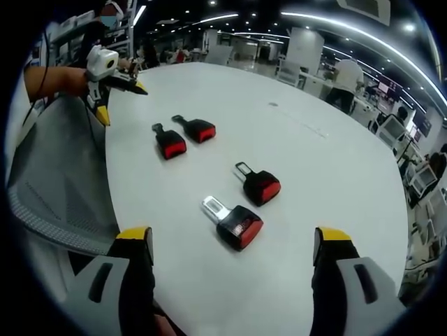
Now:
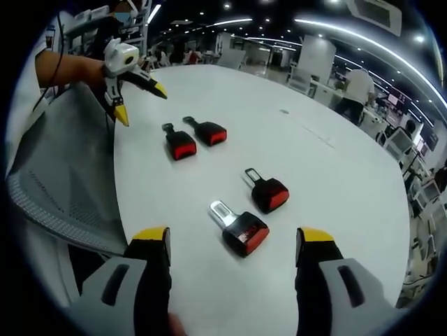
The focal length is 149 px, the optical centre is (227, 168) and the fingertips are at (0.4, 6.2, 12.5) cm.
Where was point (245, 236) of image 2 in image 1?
[239, 229]
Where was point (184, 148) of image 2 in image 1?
[173, 147]
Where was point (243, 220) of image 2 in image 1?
[236, 213]
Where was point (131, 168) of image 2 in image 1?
[123, 170]
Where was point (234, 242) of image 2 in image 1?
[228, 236]
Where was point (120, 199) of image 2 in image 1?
[115, 203]
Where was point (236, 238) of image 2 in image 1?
[230, 232]
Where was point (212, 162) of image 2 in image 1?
[202, 159]
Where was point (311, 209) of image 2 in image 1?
[304, 199]
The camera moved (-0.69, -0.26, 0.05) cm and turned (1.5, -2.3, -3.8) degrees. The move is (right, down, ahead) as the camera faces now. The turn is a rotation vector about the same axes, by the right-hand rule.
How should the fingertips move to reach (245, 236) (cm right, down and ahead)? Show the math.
Match in image 1: (239, 229)
Lens distortion: small
With the camera's turn undone = (239, 229) rotated by (-1.5, 2.3, 3.8) degrees = (241, 235)
Shift in x = 241 - 245 = -4 px, too small to triangulate
Depth ~ 17.7 cm
Right of the camera ~ 2.3 cm
Down from the camera ~ 8.8 cm
Offset = (right, down, depth) - fingertips = (2.3, 8.8, 17.7) - (0.4, 6.2, 12.5) = (1.9, 2.6, 5.2) cm
Between the fingers? no
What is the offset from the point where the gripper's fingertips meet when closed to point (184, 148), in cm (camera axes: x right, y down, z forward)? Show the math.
Match in image 1: (173, 147)
Lens distortion: small
With the camera's turn undone = (173, 147) rotated by (-1.5, 2.3, 3.8) degrees = (181, 148)
Shift in x = 181 - 184 = -3 px, too small to triangulate
Depth ~ 29.0 cm
Right of the camera ~ -8.8 cm
Down from the camera ~ -3.9 cm
Offset = (right, down, depth) - fingertips = (-8.8, -3.9, 29.0) - (0.4, 6.2, 12.5) = (-9.2, -10.1, 16.5) cm
Between the fingers? no
